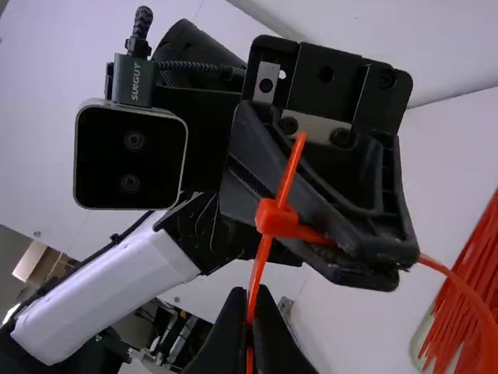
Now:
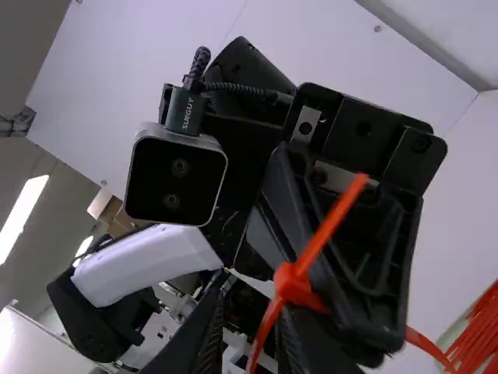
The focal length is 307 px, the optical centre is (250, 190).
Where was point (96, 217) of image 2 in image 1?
[24, 280]
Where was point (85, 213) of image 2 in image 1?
[12, 276]
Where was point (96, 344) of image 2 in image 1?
moved
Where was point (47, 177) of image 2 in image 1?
out of view
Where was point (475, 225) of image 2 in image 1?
[420, 226]
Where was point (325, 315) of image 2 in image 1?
on the gripper
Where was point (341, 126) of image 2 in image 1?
moved
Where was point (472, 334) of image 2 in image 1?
[440, 328]
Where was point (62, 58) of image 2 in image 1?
out of view
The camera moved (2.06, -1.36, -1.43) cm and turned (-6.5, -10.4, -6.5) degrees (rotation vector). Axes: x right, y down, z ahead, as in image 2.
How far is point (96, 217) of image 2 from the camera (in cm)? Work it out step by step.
Match in image 1: (24, 280)
Lens distortion: small
Corrected for the turn = (24, 280) rotated by (6.5, 10.4, 6.5) degrees = (98, 216)
Parallax in x = 98 - 96 = 2 px, too small to triangulate
Depth ≈ 295.5 cm
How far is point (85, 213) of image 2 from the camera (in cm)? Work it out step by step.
Match in image 1: (12, 276)
Lens distortion: small
Corrected for the turn = (12, 276) rotated by (6.5, 10.4, 6.5) degrees = (89, 211)
Parallax in x = 89 - 85 = 4 px, too small to triangulate
Depth ≈ 372.0 cm
